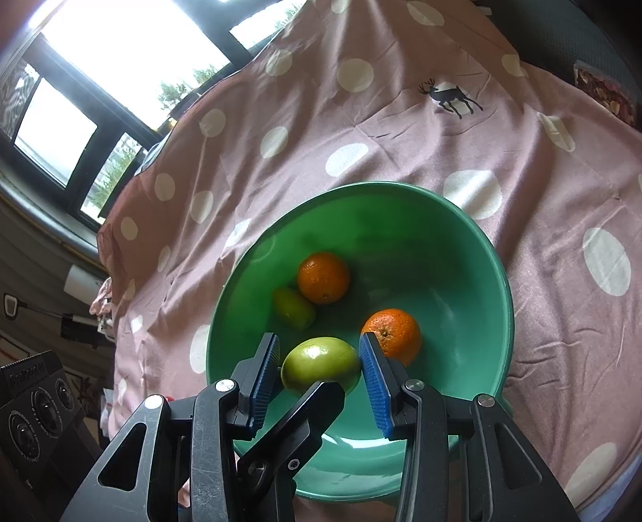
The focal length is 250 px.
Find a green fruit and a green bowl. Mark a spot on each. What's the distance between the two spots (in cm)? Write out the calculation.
Green fruit: pixel (291, 305), depth ≈ 21.6 cm
Green bowl: pixel (415, 254), depth ≈ 18.9 cm
Difference across the image ≈ 11.1 cm
Depth difference = 21.6 − 18.9 = 2.7 cm
Straight-line distance = √(difference across the image² + depth difference²) = √(11.1² + 2.7²) = 11.4 cm
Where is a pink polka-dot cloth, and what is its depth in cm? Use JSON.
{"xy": [417, 93], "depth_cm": 29.0}
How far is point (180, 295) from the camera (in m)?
0.348
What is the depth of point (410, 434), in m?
0.066
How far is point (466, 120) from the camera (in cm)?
24.7
